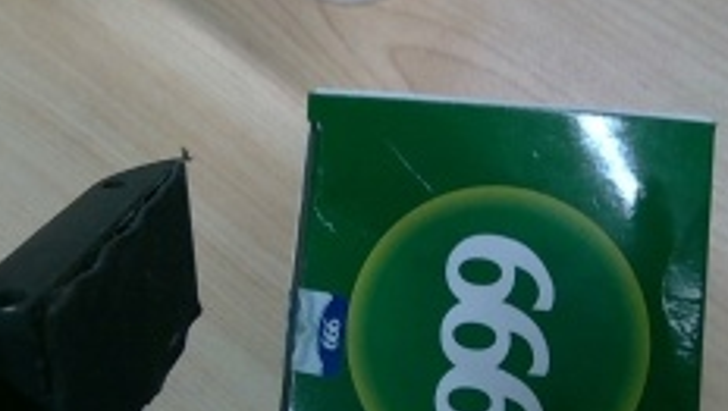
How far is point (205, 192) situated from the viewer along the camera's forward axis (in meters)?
0.214

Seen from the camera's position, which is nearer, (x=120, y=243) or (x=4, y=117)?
(x=120, y=243)

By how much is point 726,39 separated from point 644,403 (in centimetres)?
12.2

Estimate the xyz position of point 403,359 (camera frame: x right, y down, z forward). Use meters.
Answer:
(0.007, 0.027, 0.123)

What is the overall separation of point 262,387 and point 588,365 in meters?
0.116

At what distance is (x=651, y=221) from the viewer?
0.385ft

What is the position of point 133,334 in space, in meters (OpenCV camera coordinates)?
(-0.026, 0.014, 0.080)

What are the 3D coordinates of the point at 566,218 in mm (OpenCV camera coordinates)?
(36, 2, 119)

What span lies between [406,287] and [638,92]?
109 mm

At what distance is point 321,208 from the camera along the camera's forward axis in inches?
4.99

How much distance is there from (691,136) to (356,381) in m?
0.074

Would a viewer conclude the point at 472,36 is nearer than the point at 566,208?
No

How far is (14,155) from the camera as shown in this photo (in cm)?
22.5

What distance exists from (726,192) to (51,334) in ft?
0.585

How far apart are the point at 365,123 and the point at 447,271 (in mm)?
31

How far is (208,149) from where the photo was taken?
0.214 m

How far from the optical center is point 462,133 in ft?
0.403

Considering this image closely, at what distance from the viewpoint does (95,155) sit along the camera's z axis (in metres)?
0.220

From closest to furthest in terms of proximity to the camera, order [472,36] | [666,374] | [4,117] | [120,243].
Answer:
[120,243] < [666,374] < [472,36] < [4,117]

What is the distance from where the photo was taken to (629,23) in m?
0.192

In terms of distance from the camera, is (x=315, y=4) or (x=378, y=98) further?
(x=315, y=4)

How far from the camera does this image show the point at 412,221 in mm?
124

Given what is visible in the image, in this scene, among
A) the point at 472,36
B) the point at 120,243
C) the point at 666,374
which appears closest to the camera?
the point at 120,243
